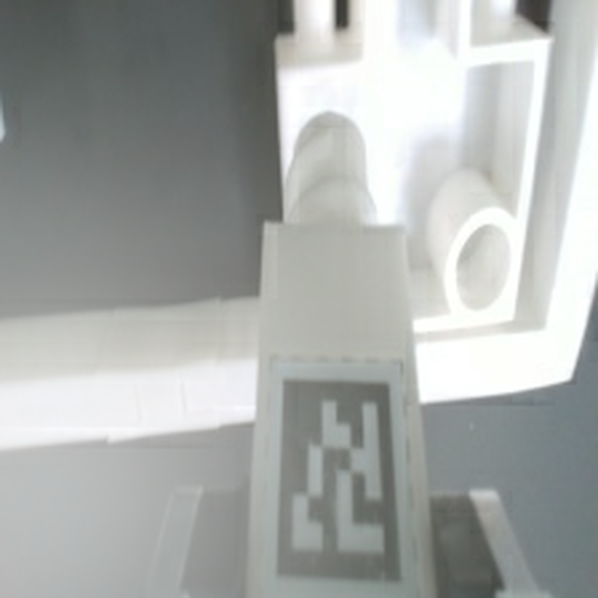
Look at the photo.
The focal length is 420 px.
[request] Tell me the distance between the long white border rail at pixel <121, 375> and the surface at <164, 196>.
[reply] 4.8 cm
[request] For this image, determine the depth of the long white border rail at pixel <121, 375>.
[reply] 18.3 cm
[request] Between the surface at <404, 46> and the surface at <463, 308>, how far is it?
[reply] 6.9 cm
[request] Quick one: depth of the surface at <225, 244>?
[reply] 20.1 cm
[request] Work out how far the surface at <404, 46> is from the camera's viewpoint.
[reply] 18.1 cm
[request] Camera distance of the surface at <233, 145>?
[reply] 18.8 cm
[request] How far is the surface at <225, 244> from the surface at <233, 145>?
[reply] 2.8 cm
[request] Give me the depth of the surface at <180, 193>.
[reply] 19.2 cm
